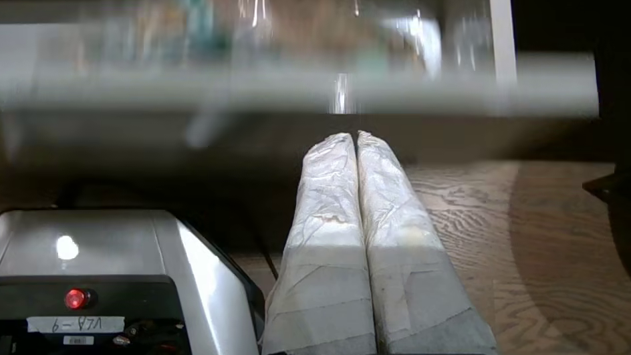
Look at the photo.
Along the camera's viewing axis, point (579,127) is eight hundred sixty-two millimetres out.
The depth of point (279,214) is eight hundred thirty-nine millimetres.
The distance separating point (289,187) and point (607,122) is roughly six hundred fifty-six millimetres.
Measured in 3D, the distance from point (279,214) to point (579,127) is six hundred twenty-six millimetres.
The distance from point (593,330) to point (587,311) is thirty-five millimetres.
Point (233,191) sits eight hundred forty-eight millimetres from the camera.
Measured from the camera, point (593,330) is seven hundred ninety-nine millimetres away.
